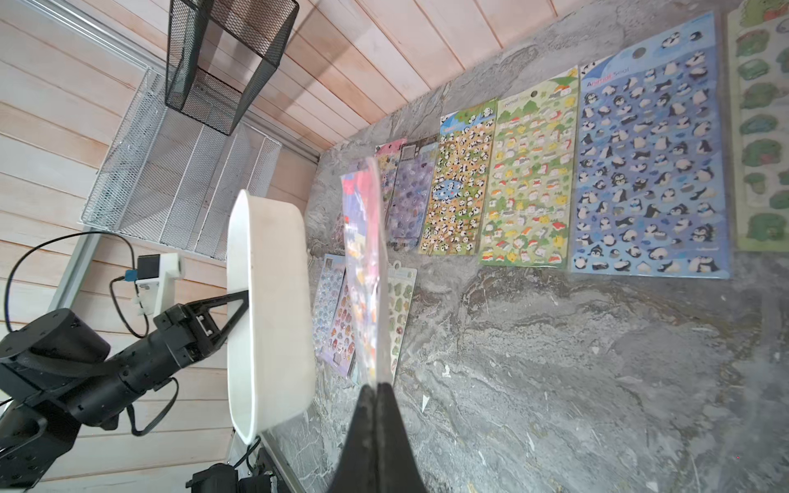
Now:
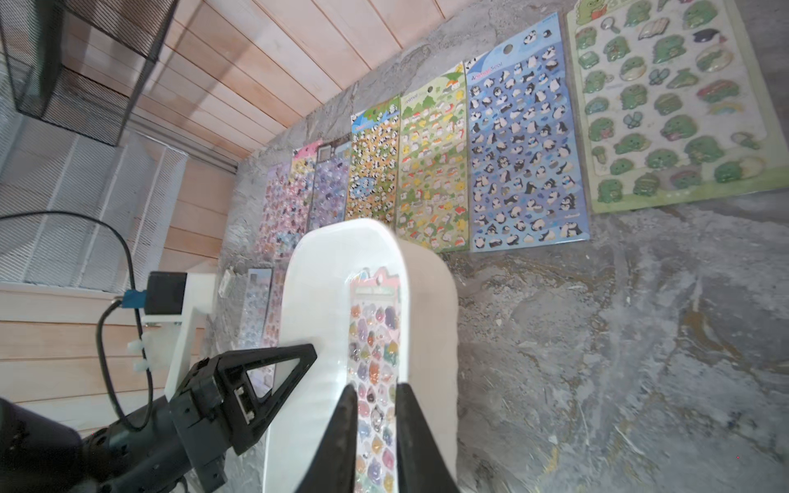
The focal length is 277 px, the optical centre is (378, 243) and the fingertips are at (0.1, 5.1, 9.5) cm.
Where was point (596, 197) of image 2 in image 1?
[745, 232]
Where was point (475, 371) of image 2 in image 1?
[561, 394]
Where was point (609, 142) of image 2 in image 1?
[771, 169]
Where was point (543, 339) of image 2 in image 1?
[650, 378]
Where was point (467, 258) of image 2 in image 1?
[563, 277]
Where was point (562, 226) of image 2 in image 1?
[691, 259]
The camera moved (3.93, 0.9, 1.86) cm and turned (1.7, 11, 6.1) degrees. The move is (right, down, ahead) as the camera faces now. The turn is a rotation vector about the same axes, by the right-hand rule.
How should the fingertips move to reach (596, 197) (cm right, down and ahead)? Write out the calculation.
Same point in image 1: (745, 232)
Lens distortion: small
With the camera's turn undone = (745, 232) rotated by (-1.7, -11, -6.1) degrees = (624, 213)
Disparity in x = 624 - 596 = 28 px
Pixels from centre = 624 - 378 = 246 px
Depth = (focal length * move right - pixels from centre * move ahead) / disparity = (277 * 3.93 - 246 * 1.86) / 28 = (1088.61 - 457.56) / 28 = 631.05 / 28 = 22.5 cm
Right of the camera ~ 17.8 cm
Down from the camera ~ -3.5 cm
From the fingertips = (right, down, depth) - fingertips = (17.8, -3.5, 22.5) - (0.1, 5.1, 9.5) = (17.7, -8.6, 13.0) cm
If I closed now, would that point be between the fingertips? no
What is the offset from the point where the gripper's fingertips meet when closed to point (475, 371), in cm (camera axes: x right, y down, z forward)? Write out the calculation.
Same point in image 1: (561, 394)
Lens distortion: small
With the camera's turn undone = (561, 394) rotated by (-1.7, -11, -6.1) degrees = (508, 373)
Disparity in x = 508 - 475 = 33 px
Pixels from centre = 508 - 378 = 130 px
Depth = (focal length * move right - pixels from centre * move ahead) / disparity = (277 * 3.93 - 130 * 1.86) / 33 = (1088.61 - 241.8) / 33 = 846.81 / 33 = 25.7 cm
Right of the camera ~ 9.1 cm
Down from the camera ~ 11.2 cm
From the fingertips = (right, down, depth) - fingertips = (9.1, 11.2, 25.7) - (0.1, 5.1, 9.5) = (9.0, 6.1, 16.2) cm
If I closed now, would that point be between the fingertips? no
